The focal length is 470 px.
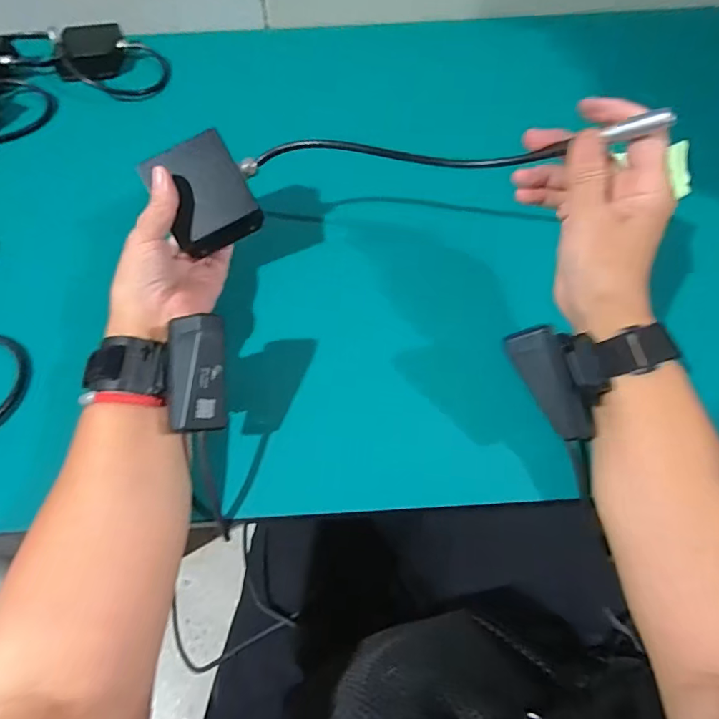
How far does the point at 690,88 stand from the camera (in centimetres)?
55.8

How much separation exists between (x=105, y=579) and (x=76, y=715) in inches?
2.14

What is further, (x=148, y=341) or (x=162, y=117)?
(x=162, y=117)

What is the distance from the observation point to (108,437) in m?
0.272

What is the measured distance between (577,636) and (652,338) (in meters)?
0.265

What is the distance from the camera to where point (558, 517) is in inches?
17.03

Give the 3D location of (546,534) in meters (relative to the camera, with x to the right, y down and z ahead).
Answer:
(0.169, 0.157, 0.436)

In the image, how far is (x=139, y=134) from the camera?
0.510 metres

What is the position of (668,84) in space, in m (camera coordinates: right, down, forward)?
(0.389, -0.347, 0.577)

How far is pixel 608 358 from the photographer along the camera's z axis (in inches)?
10.85

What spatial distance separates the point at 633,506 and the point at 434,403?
0.135 m

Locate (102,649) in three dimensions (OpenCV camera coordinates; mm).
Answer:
(-124, 139, 234)

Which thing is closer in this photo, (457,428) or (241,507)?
(241,507)

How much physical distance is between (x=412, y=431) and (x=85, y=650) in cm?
21.7

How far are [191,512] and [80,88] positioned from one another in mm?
509

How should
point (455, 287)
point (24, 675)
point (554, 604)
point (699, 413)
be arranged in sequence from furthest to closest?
point (554, 604) → point (455, 287) → point (699, 413) → point (24, 675)

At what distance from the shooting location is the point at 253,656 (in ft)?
1.409

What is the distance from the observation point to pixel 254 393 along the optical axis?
342 millimetres

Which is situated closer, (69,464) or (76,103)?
(69,464)

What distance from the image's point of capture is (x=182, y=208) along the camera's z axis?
1.103 feet

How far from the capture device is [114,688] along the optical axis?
0.229 m

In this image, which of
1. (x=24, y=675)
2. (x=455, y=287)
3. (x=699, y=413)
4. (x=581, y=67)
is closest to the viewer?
(x=24, y=675)

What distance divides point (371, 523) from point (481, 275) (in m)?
0.250
